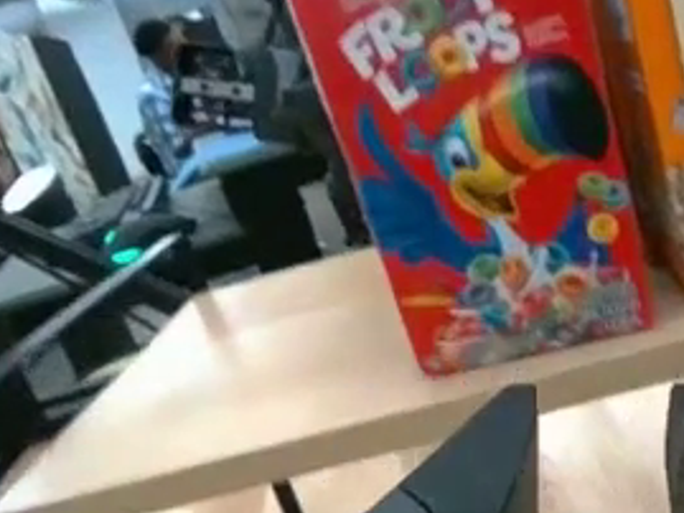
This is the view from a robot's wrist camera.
camera range to the spot at pixel (616, 181) (cm) = 22.0
depth at the spot at pixel (550, 346) (cm) = 23.7
camera-nearest of the spot at pixel (303, 140) and the spot at pixel (446, 392) = spot at pixel (446, 392)
the spot at pixel (418, 333) range from camera (cm) = 24.6
the spot at pixel (578, 72) range from camera (cm) = 21.1
depth at the spot at pixel (57, 511) (cm) = 26.4
